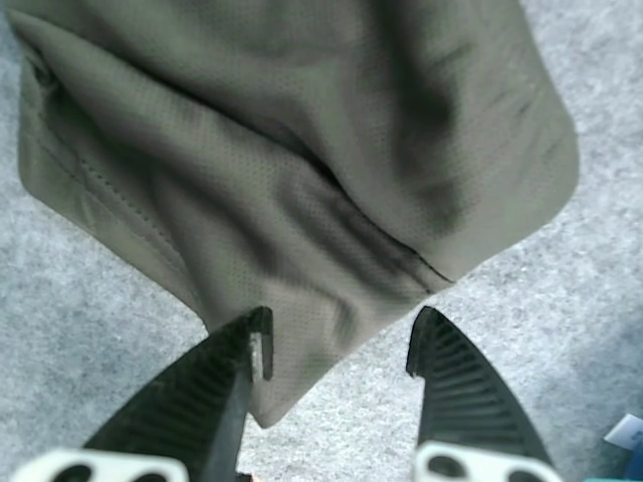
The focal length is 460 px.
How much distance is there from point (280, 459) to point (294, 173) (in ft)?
0.364

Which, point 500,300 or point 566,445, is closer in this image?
point 500,300

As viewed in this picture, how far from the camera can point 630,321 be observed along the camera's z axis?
0.156 meters

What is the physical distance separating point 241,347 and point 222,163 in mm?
46

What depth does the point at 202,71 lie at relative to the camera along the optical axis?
0.117 meters

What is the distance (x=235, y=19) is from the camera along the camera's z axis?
117 millimetres

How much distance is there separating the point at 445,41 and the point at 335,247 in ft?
0.195

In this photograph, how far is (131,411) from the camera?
86mm

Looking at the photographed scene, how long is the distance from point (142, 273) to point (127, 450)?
72mm

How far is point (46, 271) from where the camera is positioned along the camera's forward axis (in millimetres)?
140

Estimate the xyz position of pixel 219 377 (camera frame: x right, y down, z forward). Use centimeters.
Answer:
(-2.0, 3.0, 9.8)

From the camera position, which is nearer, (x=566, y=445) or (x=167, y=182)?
(x=167, y=182)

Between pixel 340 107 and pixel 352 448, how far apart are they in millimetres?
123

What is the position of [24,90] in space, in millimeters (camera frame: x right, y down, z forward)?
(-76, -38, 121)

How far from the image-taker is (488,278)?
14.7 centimetres

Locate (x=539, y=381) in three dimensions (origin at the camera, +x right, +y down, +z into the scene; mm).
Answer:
(80, 52, 162)

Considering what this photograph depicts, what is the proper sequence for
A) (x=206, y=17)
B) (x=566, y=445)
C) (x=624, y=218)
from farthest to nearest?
(x=566, y=445) > (x=624, y=218) > (x=206, y=17)

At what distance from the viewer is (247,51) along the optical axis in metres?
0.119

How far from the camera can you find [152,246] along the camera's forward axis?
0.443 ft

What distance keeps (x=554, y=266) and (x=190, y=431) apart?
12.0 centimetres

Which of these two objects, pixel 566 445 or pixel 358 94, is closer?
pixel 358 94

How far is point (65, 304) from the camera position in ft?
0.478

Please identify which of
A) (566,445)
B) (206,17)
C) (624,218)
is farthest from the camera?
(566,445)
